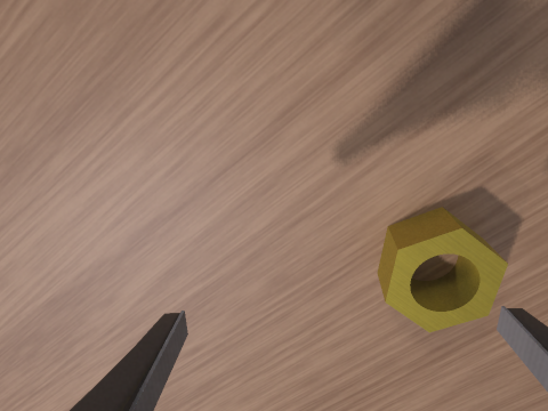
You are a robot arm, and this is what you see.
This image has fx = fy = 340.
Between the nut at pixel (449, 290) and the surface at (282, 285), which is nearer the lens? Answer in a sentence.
Of the two, the surface at (282, 285) and the nut at pixel (449, 290), the one nearest the camera is the nut at pixel (449, 290).
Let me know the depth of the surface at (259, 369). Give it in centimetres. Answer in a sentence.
From where the picture was taken, the surface at (259, 369) is about 16.8 cm away.
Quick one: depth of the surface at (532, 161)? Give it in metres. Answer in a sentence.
The distance between the lens and the surface at (532, 161) is 0.116 m.
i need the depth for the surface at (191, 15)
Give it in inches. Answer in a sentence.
The surface at (191, 15) sits 4.6 in from the camera.
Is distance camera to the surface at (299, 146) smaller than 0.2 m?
yes
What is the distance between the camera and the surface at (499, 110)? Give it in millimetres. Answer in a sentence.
Looking through the camera, the surface at (499, 110) is about 111 mm away.
